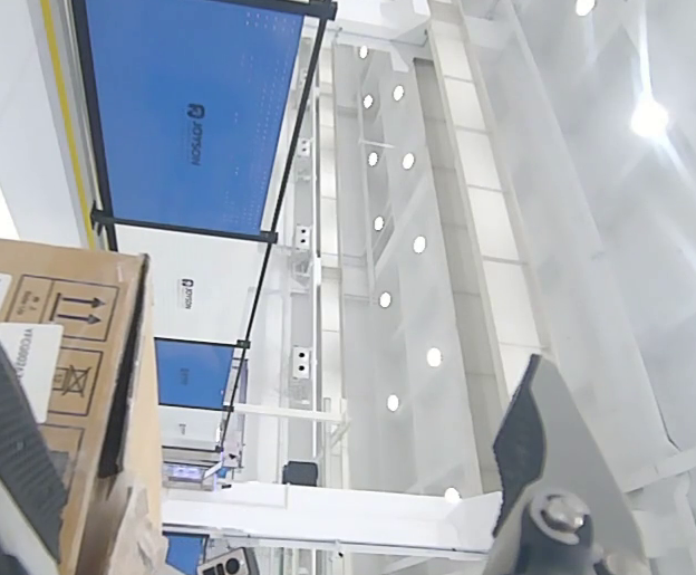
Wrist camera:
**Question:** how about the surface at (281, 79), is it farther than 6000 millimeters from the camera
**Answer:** no

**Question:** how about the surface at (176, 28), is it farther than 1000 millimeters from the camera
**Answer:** yes

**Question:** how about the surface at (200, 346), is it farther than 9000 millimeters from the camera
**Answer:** no

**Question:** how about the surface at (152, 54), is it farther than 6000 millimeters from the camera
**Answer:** no

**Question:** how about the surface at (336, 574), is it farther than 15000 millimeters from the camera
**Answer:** no

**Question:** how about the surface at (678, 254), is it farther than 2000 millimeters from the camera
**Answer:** yes

